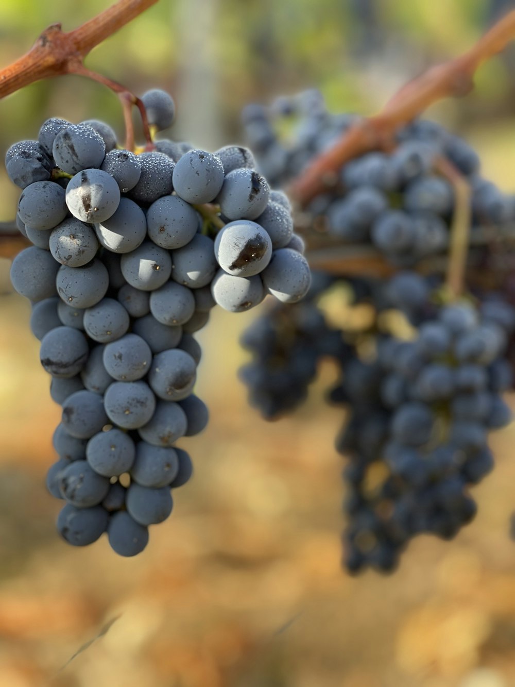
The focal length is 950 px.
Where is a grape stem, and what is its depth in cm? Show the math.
Pixel: (457, 227)
Endpoints: (448, 160), (459, 297)
Size in the image = √((459 − 448)² + (297 − 160)²) = 137 px
Actual size ≈ 6.2 cm
Depth = focal length × actual size / size in the image = 950 × 6.2 / 137 = 43.0 cm
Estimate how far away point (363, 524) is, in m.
0.471
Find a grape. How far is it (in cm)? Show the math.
Pixel: (243, 249)
Endpoints: (216, 238), (270, 258)
Size in the image = √((270 − 216)² + (258 − 238)²) = 58 px
Actual size ≈ 1.5 cm
Depth = focal length × actual size / size in the image = 950 × 1.5 / 58 = 24.6 cm
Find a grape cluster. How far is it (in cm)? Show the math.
Pixel: (136, 303)
Endpoints: (112, 547), (164, 93)
Size in the image = √((164 − 112)² + (547 − 93)²) = 457 px
Actual size ≈ 12.8 cm
Depth = focal length × actual size / size in the image = 950 × 12.8 / 457 = 26.6 cm
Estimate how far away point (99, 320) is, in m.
0.266
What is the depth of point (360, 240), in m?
0.429
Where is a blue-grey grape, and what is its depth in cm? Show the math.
Pixel: (123, 228)
Endpoints: (107, 249), (139, 206)
Size in the image = √((139 − 107)² + (249 − 206)²) = 54 px
Actual size ≈ 1.4 cm
Depth = focal length × actual size / size in the image = 950 × 1.4 / 54 = 24.6 cm
